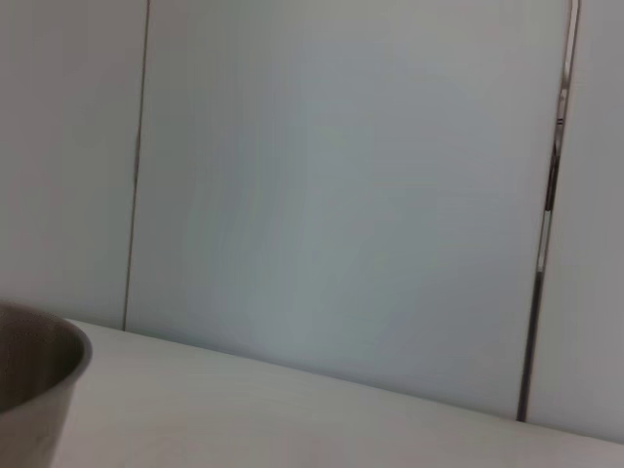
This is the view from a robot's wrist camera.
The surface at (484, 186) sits 49.5cm from the camera.
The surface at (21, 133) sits 67.3cm from the camera.
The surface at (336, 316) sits 55.8cm from the camera.
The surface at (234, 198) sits 59.5cm from the camera.
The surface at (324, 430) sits 43.7cm from the camera.
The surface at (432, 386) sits 52.6cm from the camera.
